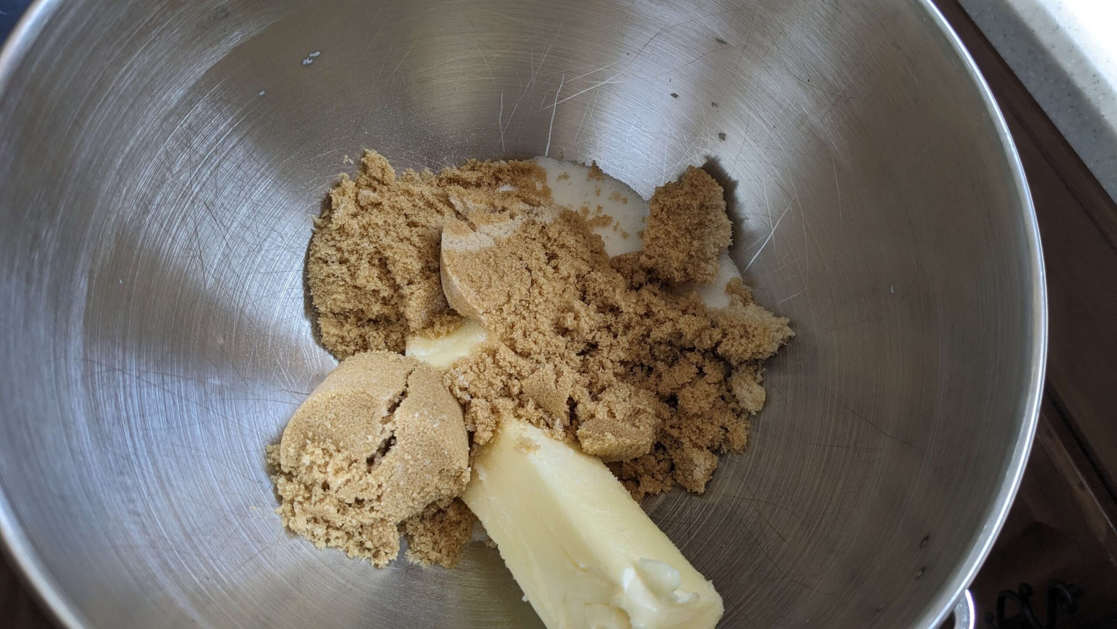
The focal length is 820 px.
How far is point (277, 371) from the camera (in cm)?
27.4
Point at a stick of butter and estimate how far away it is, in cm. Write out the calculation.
Position in the image: (447, 345)
Edges: (407, 356), (485, 333)
Apparent span = √((485 − 407)² + (356 − 333)²) = 81 px
True span ≈ 2.7 cm
Distance from the camera = focal length × true span ÷ apparent span = 820 × 2.7 ÷ 81 = 27.3 cm
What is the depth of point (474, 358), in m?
0.26
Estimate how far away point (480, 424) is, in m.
0.25
